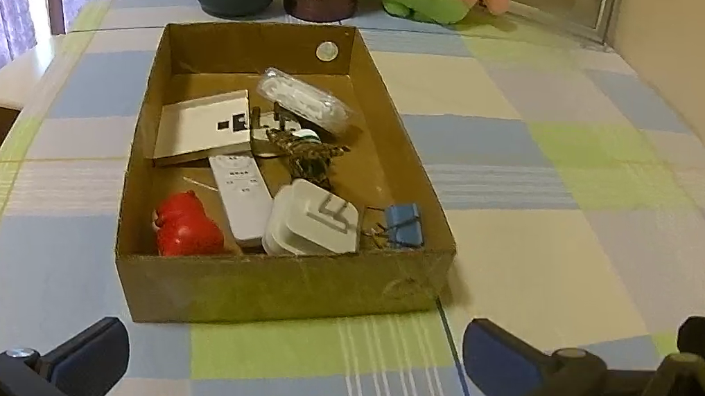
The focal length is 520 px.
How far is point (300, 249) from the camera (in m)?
0.34
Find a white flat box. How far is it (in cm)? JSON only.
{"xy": [200, 127], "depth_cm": 47.2}
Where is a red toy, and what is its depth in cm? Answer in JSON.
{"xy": [188, 228], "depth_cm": 33.9}
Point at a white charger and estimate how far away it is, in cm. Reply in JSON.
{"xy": [312, 223], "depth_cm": 34.8}
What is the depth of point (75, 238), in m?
0.38
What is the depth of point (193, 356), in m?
0.31
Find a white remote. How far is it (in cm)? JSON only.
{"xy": [241, 193], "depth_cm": 39.8}
